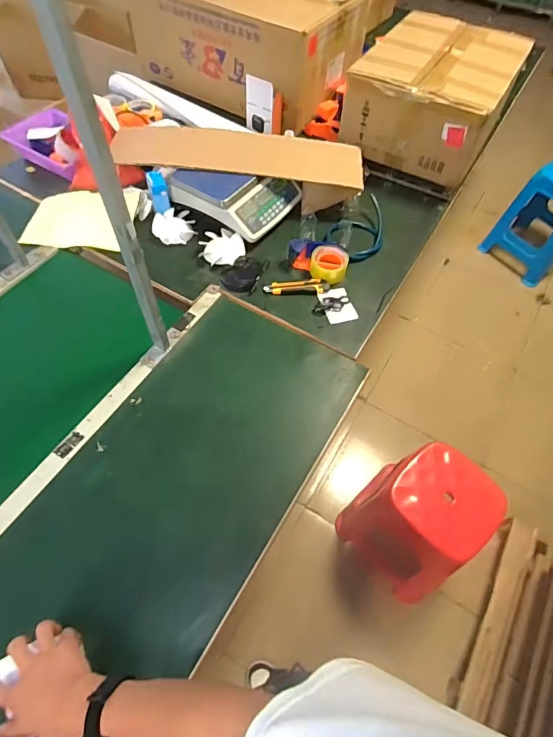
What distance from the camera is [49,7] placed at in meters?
0.409

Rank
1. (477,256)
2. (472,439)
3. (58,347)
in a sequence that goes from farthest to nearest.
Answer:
(477,256)
(472,439)
(58,347)

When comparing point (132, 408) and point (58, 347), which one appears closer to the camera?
point (132, 408)

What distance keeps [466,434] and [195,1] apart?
1673mm

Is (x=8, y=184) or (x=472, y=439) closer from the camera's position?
(x=8, y=184)

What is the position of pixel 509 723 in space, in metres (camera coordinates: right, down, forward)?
(0.577, 0.877, 1.024)

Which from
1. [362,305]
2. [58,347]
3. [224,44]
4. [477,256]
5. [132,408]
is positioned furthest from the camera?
[477,256]

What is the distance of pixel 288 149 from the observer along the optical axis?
1146 millimetres

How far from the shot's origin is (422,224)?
3.804ft

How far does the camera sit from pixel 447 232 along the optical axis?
80.68 inches

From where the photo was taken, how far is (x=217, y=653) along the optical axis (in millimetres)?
1177

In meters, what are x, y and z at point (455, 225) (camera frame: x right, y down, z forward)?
(0.892, -0.715, 2.067)

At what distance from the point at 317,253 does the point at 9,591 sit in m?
0.891

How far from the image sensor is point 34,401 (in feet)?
3.576

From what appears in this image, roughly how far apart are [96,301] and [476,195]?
207.3 centimetres

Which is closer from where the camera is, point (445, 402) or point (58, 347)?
point (58, 347)

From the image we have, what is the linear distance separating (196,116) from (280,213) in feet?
1.785

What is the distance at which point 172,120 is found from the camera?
1.262m

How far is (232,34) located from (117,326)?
0.919 meters

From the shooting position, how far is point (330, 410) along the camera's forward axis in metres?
0.832

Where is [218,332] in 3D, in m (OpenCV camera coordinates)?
(-0.121, -0.075, 0.870)

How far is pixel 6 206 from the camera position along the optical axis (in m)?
1.090

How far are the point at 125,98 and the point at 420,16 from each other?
94.7cm
